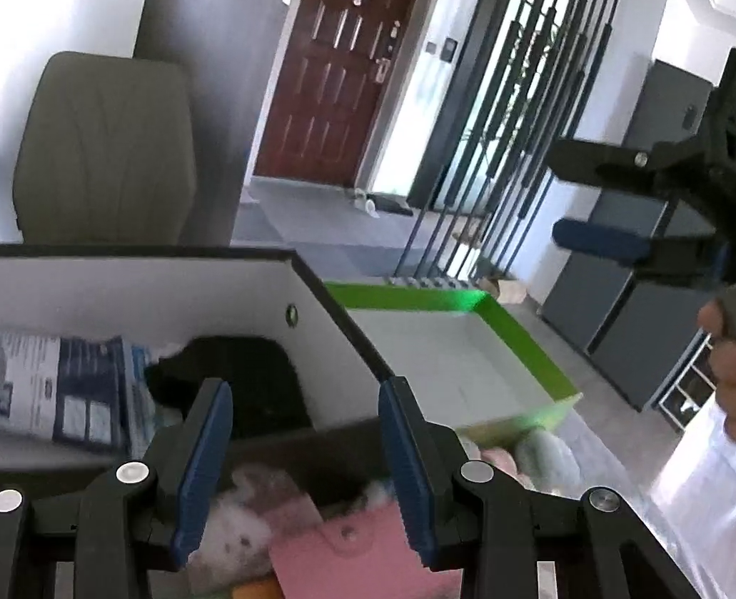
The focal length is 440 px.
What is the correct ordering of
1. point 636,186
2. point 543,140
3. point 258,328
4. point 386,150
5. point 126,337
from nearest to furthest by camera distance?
point 636,186, point 126,337, point 258,328, point 543,140, point 386,150

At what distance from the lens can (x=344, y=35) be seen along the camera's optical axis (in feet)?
8.431

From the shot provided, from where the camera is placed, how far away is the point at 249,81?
3.389ft

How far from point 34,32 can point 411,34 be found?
2.667 metres

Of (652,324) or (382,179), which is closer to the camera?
(652,324)

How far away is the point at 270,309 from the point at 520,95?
240.3 centimetres

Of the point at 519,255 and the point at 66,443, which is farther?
the point at 519,255

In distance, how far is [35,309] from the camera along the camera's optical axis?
272 millimetres

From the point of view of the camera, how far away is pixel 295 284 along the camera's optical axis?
38.4 cm

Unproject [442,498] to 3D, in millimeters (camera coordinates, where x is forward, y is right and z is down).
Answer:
(75, 15, 37)

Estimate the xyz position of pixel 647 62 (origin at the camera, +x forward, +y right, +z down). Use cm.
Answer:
(179.1, 160.0, -123.9)

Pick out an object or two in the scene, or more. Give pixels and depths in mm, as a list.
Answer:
- dark box (84, 286): 290 mm

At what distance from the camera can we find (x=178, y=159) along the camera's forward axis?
943 millimetres

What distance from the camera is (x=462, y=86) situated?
9.380 feet

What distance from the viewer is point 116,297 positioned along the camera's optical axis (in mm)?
312

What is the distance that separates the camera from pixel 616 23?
1.879 metres

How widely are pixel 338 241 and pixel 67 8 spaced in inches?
77.97

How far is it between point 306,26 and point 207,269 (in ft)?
8.852
